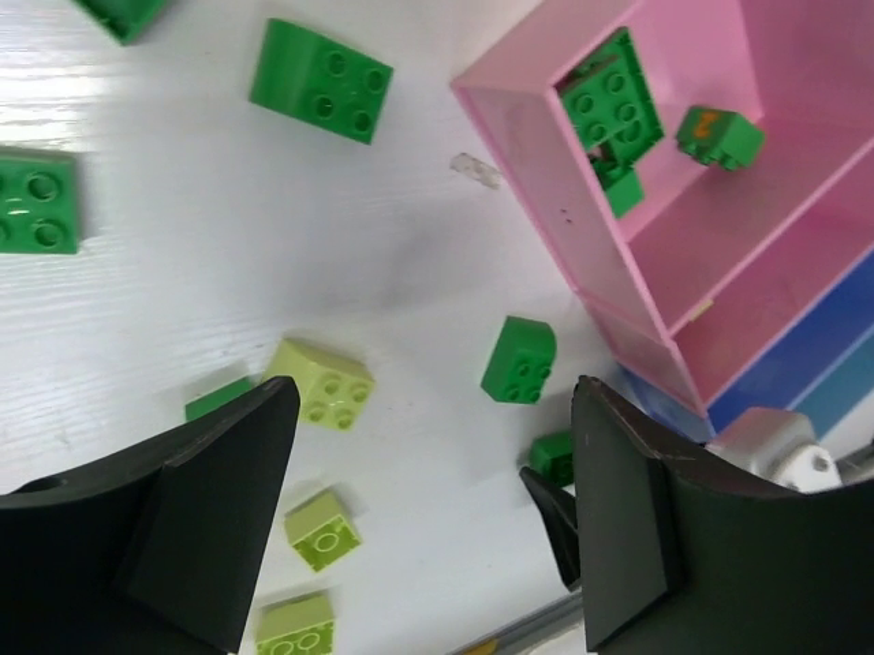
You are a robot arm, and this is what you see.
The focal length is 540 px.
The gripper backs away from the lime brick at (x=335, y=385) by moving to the right.
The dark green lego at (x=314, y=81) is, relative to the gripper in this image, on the left.
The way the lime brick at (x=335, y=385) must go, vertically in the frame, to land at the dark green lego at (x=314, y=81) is up.
